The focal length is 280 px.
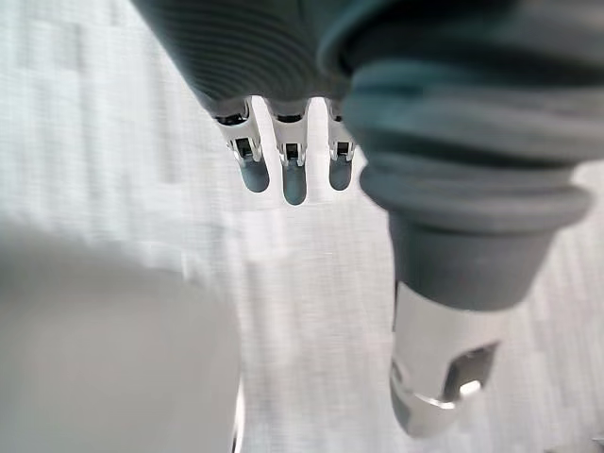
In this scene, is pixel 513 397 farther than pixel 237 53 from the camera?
Yes

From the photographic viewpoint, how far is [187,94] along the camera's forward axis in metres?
0.560

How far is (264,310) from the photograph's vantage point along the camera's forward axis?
571 mm

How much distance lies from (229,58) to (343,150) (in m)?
0.087

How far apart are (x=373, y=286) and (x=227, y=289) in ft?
1.093

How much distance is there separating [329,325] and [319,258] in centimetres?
14.7

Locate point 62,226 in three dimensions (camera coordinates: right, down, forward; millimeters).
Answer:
(-395, -14, 453)

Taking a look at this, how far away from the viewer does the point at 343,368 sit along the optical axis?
617 millimetres

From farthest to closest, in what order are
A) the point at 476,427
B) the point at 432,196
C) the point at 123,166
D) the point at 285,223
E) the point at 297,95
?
the point at 476,427 > the point at 285,223 > the point at 123,166 > the point at 297,95 > the point at 432,196

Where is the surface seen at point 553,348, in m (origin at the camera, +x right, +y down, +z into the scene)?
(0.794, 0.372, 0.926)

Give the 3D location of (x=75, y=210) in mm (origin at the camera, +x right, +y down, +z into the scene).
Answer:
(-383, -39, 464)

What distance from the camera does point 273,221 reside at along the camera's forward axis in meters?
0.602

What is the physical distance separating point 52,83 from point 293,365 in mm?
666

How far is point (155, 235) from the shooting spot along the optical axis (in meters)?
0.507

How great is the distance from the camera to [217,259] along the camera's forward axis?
0.548 meters

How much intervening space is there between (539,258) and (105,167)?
1.970ft

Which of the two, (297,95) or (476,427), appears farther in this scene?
(476,427)

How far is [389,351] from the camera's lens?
66.6 centimetres

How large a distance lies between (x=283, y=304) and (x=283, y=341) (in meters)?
0.073

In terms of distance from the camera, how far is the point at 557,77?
4.0 centimetres

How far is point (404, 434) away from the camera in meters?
0.652

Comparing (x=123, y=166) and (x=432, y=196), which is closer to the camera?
(x=432, y=196)

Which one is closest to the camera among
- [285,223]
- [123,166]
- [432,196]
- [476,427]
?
[432,196]
